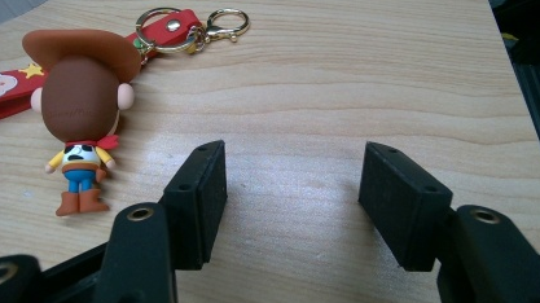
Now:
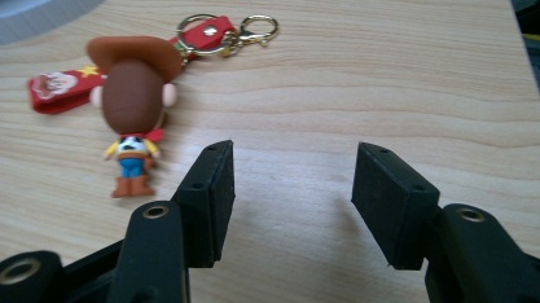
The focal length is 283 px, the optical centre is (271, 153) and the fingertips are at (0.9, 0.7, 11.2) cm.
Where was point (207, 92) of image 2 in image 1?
[171, 93]
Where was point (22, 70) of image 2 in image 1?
out of view
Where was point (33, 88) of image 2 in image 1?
out of view
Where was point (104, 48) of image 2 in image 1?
[43, 43]
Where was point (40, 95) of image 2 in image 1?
out of view
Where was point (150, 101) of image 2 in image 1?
[103, 104]
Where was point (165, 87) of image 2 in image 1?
[119, 87]
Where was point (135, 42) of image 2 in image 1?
[81, 35]
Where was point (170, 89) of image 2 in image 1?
[125, 90]
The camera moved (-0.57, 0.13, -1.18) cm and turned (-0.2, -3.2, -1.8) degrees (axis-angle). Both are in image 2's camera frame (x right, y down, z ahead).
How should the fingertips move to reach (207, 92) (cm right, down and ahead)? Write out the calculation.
Same point in image 1: (171, 93)
Lens distortion: small
With the camera's turn undone = (171, 93) rotated by (0.2, 3.2, 1.8) degrees = (190, 90)
Shift in x = 190 − 207 = -17 px
Pixels from centre = 190 − 271 = -81 px
Depth = (focal length × move right − pixels from centre × move ahead) ÷ shift = (283 × (-0.57) − (-81) × (-1.18)) ÷ (-17) = (-161.31 − 95.58) ÷ (-17) = -256.89 ÷ (-17) = 15.1 cm
Right of the camera = (x − centre x) × depth ÷ focal length = (207 − 271) × 15.1 ÷ 283 = -3.4 cm
Down from the camera = (y − centre y) × depth ÷ focal length = (92 − 153) × 15.1 ÷ 283 = -3.3 cm
From the fingertips = (right, down, depth) − fingertips = (-3.4, -3.3, 15.1) − (0.9, 0.7, 11.2) = (-4.3, -4.0, 3.9) cm
Between the fingers? no
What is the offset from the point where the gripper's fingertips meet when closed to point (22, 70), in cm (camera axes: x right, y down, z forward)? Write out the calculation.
Same point in image 1: out of view, so can't triangulate
Depth by eye ≈ 15.9 cm
Right of the camera = (x − centre x) × depth ÷ focal length = (22 − 271) × 15.9 ÷ 283 = -14.0 cm
Down from the camera = (y − centre y) × depth ÷ focal length = (70 − 153) × 15.9 ÷ 283 = -4.7 cm
From the fingertips = (right, down, depth) − fingertips = (-14.0, -4.7, 15.9) − (0.9, 0.7, 11.2) = (-14.9, -5.4, 4.7) cm
Between the fingers? no
